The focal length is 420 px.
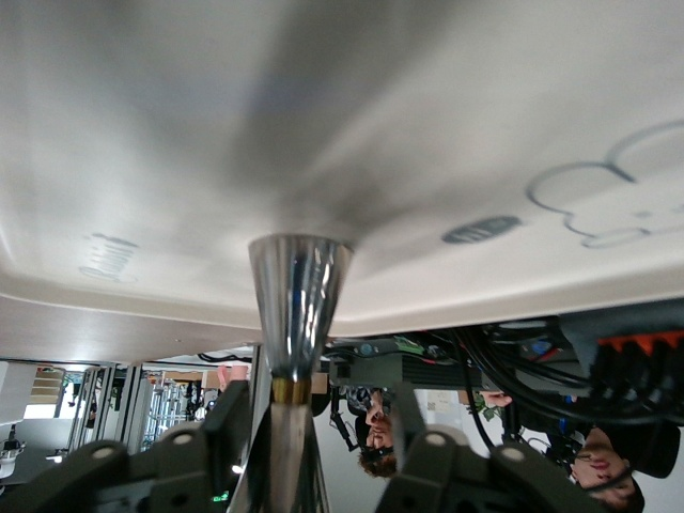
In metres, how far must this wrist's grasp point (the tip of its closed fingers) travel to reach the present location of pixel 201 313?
0.144

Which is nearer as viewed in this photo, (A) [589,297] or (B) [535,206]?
(B) [535,206]

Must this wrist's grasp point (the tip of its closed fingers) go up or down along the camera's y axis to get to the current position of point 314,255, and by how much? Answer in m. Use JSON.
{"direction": "up", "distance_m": 0.064}

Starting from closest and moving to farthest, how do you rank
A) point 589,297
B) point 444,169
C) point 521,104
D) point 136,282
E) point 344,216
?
point 521,104, point 444,169, point 344,216, point 589,297, point 136,282

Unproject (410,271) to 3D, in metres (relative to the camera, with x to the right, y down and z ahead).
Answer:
(0.028, 0.005, 0.180)

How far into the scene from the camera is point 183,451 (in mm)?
109

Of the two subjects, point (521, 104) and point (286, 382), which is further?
point (286, 382)

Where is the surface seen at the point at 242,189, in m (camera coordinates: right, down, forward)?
(-0.027, -0.019, 0.109)

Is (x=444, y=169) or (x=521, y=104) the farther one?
(x=444, y=169)

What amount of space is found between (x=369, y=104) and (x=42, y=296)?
0.233 meters

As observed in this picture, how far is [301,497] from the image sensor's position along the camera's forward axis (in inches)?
5.26

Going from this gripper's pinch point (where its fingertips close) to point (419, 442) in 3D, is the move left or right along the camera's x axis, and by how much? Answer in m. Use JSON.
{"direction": "right", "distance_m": 0.031}

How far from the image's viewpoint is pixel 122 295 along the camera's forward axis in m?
0.248

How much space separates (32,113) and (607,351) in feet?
0.981

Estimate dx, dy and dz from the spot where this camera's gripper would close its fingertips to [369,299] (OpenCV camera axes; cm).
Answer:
(2.4, -4.0, 7.4)

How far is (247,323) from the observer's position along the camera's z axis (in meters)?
0.295

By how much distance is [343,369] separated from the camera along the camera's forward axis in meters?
0.524

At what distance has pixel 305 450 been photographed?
0.458ft

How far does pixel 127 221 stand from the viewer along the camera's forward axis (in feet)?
0.443

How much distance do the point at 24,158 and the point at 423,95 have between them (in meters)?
0.093

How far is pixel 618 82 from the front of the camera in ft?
0.218

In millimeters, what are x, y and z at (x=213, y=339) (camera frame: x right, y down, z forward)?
(-168, 99, 525)

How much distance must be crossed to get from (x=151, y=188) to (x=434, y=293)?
0.488 ft

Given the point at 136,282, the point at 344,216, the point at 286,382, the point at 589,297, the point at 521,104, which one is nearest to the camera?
the point at 521,104

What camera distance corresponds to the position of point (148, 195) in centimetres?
11.4

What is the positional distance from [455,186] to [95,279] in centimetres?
19.9

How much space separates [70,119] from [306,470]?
120 millimetres
